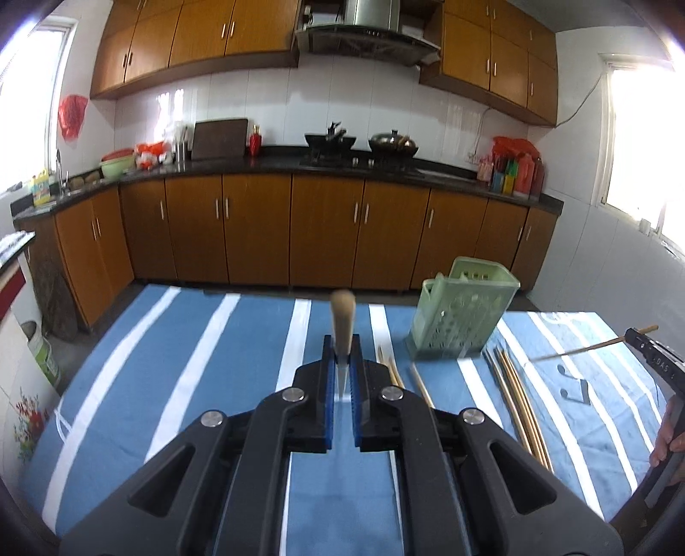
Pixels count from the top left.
In this picture, how far from the camera is the pale green perforated utensil holder near (x=463, y=317) in m?
Answer: 0.34
Figure out whether the blue striped tablecloth near (x=193, y=364) or pixel (x=187, y=197) is nearer the camera.
Answer: blue striped tablecloth near (x=193, y=364)
Pixel (x=128, y=329) — depth in m?
Answer: 0.34
